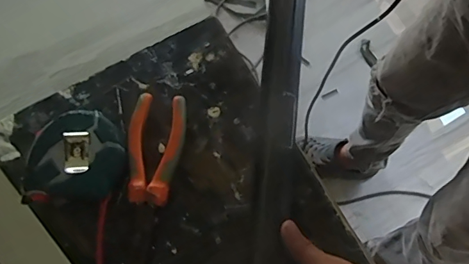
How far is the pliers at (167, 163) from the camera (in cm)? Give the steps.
Edges: (150, 93), (141, 202)
Actual size across the view ≈ 10.4 cm
Size in the image = √((150 − 141)² + (202 − 93)²) = 109 px
Focal length ≈ 430 px
Depth = focal length × actual size / size in the image = 430 × 10.4 / 109 = 41.0 cm
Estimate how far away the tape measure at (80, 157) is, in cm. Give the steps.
Edges: (27, 157), (127, 157)
Actual size across the view ≈ 9.3 cm
Size in the image = 127 − 27 = 100 px
Depth = focal length × actual size / size in the image = 430 × 9.3 / 100 = 40.0 cm
